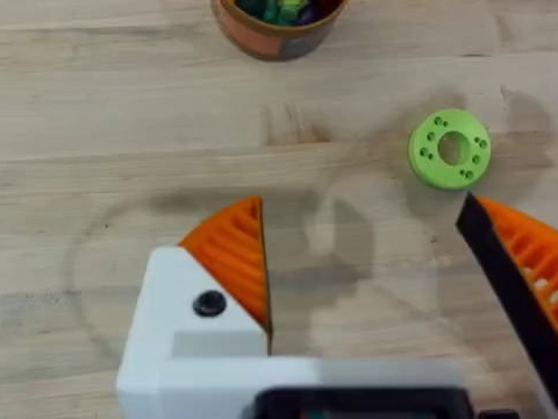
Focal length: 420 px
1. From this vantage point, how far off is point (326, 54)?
49.8 cm
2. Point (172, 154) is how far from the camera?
46.5 cm
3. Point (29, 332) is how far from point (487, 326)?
50.5 cm
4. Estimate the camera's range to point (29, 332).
42.8 cm
